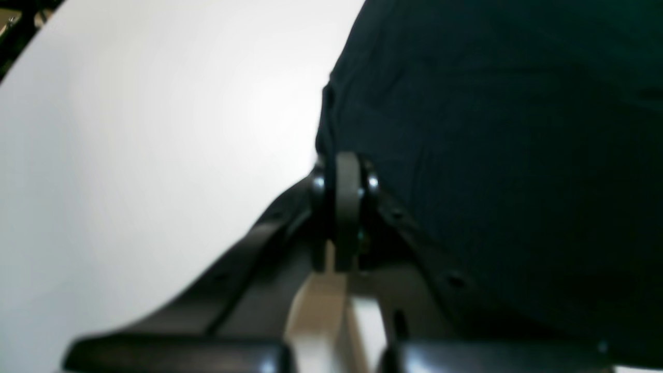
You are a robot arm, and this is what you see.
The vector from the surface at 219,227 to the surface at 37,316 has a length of ten centimetres.
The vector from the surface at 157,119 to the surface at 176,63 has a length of five centimetres.
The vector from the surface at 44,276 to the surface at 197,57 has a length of fifteen centimetres.
